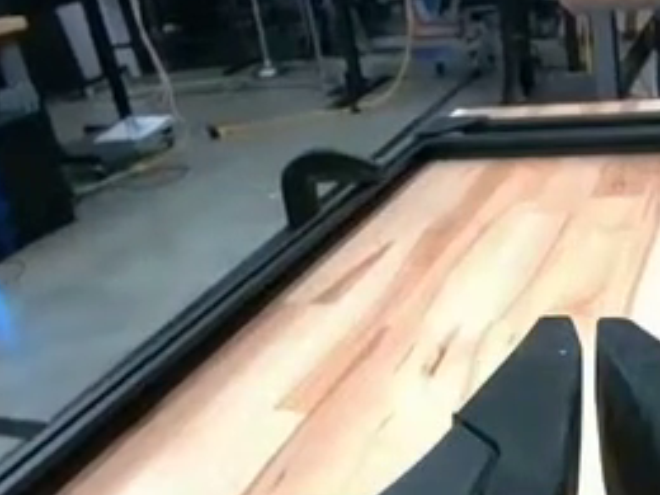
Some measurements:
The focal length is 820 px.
Prompt: Which is closer to where the photo was taken from, the surface at (8, 191) or the surface at (562, 267)?
Response: The surface at (562, 267), by the look of it.

Prompt: the depth at the surface at (407, 178)?
Response: Looks like 65.4 cm.

Prompt: Range to the surface at (420, 316)?
Response: 42.9 cm.

Prompt: Does the surface at (163, 298) lie farther from the camera than the surface at (369, 257)? (Y/N)
Response: Y

Prompt: distance camera the surface at (475, 420)
Response: Roughly 7.4 cm.

